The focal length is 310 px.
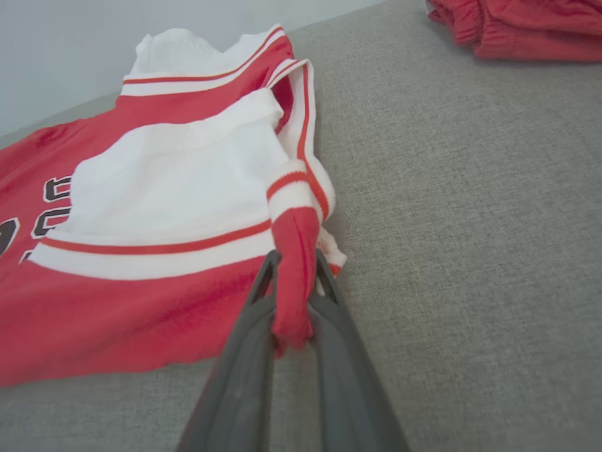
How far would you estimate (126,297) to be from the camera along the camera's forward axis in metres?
0.140

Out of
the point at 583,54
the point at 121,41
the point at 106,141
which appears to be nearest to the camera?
the point at 583,54

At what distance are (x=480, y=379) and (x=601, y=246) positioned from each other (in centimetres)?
7.2

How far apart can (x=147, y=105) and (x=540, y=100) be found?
26.5 cm

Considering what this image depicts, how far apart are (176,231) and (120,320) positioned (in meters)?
0.046

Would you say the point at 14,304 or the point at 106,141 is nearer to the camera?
the point at 14,304

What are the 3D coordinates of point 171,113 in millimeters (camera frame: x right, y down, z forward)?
(-95, -83, 226)

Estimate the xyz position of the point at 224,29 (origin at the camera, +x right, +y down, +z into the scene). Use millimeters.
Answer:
(-119, -303, 472)

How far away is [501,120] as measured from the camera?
6.30 inches

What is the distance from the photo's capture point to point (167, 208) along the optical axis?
0.162 m

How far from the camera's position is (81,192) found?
0.607 feet

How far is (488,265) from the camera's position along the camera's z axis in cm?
12.0

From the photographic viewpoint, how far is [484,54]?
182mm

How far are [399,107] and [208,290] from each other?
15.0cm

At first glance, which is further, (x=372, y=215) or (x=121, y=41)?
(x=121, y=41)

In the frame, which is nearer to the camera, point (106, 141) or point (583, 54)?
point (583, 54)

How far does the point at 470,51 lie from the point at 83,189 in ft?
0.866

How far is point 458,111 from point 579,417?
0.484 feet

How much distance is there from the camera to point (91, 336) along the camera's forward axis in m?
0.137

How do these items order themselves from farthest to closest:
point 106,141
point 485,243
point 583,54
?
point 106,141 → point 583,54 → point 485,243

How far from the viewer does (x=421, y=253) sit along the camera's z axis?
0.129 meters

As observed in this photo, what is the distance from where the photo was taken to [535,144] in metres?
0.146

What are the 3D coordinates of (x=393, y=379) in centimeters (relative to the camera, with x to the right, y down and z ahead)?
(3.2, 5.3, 10.7)
